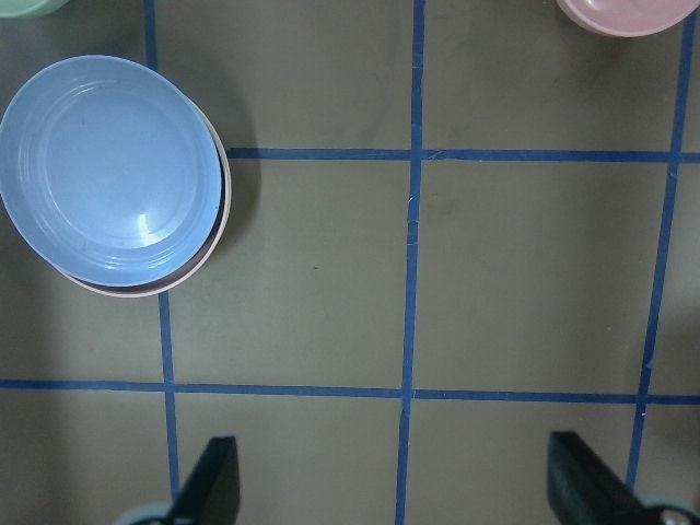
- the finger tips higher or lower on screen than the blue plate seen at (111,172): lower
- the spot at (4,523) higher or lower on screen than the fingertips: lower
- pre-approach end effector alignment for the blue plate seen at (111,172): 24.0 cm left; 11.0 cm up
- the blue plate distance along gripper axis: 32.5 cm
